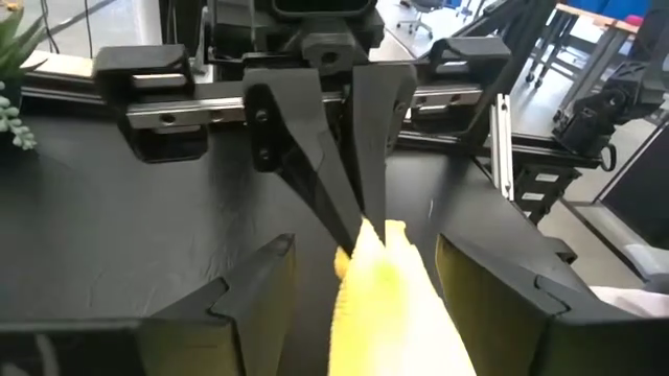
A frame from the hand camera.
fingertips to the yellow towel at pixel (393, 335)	2.7 centimeters
